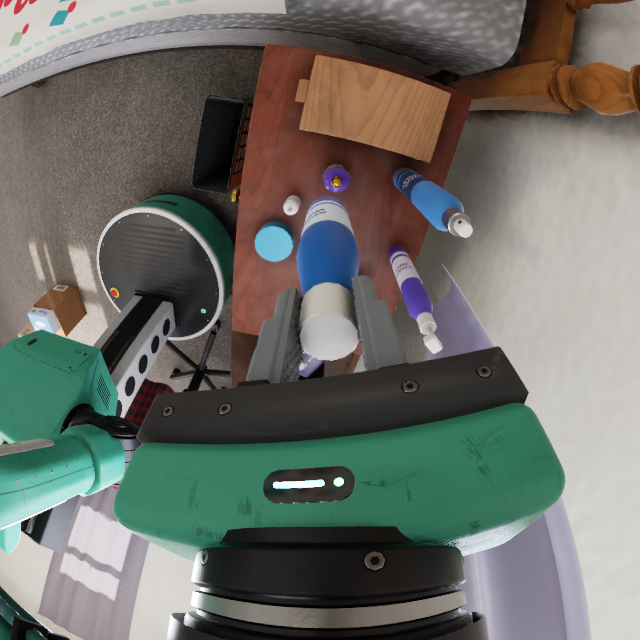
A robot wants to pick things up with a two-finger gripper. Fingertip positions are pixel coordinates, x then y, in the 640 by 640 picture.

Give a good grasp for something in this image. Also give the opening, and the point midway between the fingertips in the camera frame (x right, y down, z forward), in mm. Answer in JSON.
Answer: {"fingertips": [[253, 229], [297, 249]], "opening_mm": 88, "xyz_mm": [-79, -144, 506]}

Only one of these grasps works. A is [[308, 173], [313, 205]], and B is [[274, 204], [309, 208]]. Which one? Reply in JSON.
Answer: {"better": "B", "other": "misses"}

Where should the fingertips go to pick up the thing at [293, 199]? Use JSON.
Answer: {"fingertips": [[278, 200], [303, 212]]}

